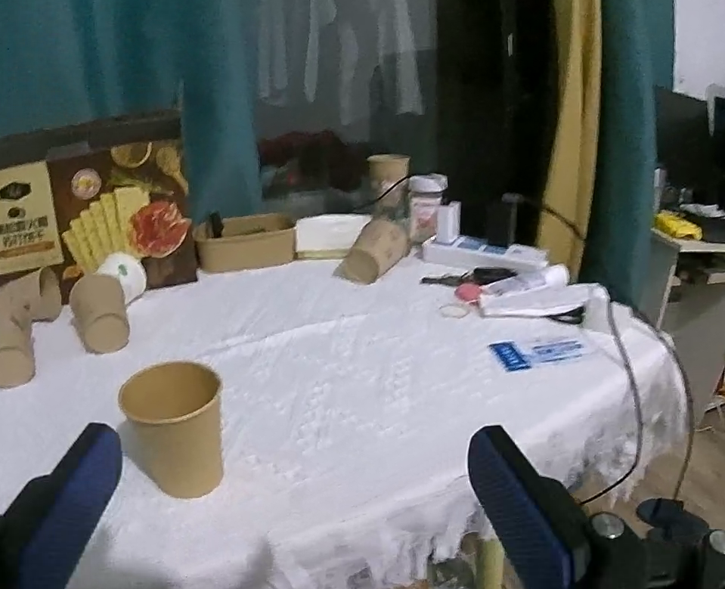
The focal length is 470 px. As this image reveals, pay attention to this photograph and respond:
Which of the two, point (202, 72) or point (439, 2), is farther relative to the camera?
point (439, 2)

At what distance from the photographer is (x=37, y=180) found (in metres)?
0.498

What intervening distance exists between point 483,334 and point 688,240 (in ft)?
2.753

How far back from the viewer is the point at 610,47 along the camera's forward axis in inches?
34.37

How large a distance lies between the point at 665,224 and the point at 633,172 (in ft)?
0.655

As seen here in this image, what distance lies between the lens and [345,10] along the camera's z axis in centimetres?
123.3

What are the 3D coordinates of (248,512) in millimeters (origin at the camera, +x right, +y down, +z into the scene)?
(-73, 147, 282)

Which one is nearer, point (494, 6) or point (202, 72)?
point (202, 72)

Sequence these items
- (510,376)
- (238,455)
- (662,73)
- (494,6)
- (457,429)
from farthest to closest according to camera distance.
(662,73), (494,6), (510,376), (457,429), (238,455)

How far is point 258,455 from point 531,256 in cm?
50.5

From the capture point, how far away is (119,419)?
36.0 centimetres

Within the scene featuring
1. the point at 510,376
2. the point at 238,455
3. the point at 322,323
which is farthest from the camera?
the point at 322,323

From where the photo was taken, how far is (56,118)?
0.571 metres

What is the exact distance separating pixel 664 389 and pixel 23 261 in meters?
0.868

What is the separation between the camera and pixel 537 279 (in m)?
0.593

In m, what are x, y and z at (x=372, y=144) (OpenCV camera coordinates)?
(0.040, -0.481, 1.448)

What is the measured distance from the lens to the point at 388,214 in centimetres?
81.7

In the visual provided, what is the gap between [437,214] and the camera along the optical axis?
28.15 inches

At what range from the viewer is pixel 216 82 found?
633 mm

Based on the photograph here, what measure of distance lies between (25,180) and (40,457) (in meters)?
0.398

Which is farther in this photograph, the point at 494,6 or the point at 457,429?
the point at 494,6

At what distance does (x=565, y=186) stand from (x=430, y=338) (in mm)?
710

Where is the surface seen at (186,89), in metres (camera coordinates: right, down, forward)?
(-0.267, -0.325, 0.641)
